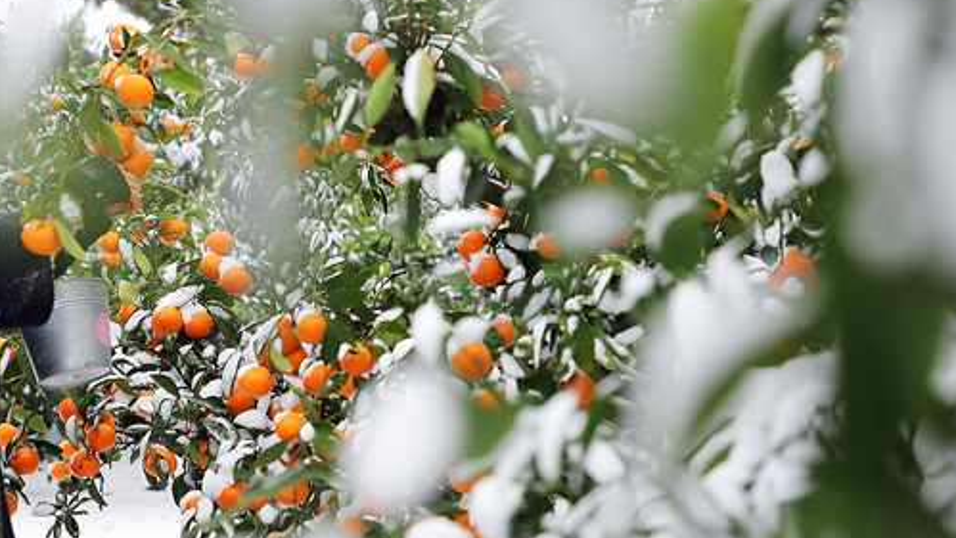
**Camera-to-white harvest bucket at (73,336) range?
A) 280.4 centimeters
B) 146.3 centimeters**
A

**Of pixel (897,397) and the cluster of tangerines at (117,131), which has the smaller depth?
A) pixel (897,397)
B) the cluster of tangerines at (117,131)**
A

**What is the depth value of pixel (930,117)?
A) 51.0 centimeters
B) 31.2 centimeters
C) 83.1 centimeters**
C

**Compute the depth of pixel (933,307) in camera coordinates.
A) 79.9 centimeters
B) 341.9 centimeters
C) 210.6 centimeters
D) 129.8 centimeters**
A

